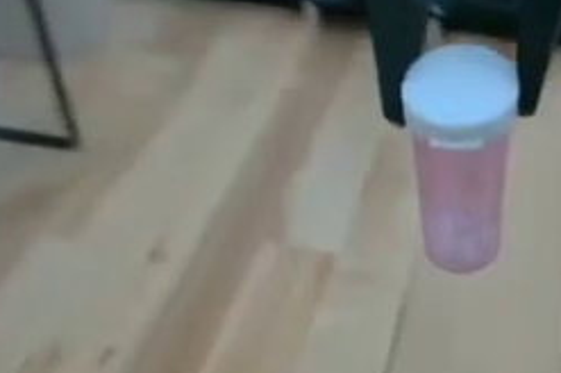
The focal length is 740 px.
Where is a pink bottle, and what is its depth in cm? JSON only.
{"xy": [459, 85], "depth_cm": 16.6}
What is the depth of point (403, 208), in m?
0.467
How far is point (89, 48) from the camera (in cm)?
59.1
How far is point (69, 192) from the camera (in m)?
0.465
